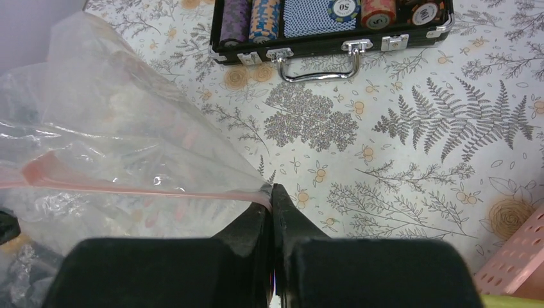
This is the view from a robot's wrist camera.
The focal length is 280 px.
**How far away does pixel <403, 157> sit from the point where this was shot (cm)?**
Along the camera's viewing axis, pixel <403, 157> is 31.5 centimetres out.

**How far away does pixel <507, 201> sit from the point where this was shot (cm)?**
Along the camera's viewing axis, pixel <507, 201> is 27.8 centimetres out.

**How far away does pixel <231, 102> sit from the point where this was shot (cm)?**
Along the camera's viewing axis, pixel <231, 102> is 39.7 centimetres out.

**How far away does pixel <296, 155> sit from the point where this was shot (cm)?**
Along the camera's viewing axis, pixel <296, 155> is 35.2 centimetres out.

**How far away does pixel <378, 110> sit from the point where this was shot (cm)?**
Along the camera's viewing axis, pixel <378, 110> is 33.4 centimetres out.

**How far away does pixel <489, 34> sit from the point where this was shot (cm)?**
Along the camera's viewing axis, pixel <489, 34> is 31.6 centimetres out.

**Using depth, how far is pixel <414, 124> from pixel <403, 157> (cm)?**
The distance from pixel <414, 124> to pixel <403, 157> is 4.1 centimetres.

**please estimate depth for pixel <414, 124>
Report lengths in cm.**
From the lens, pixel <414, 124> is about 31.9 centimetres away.

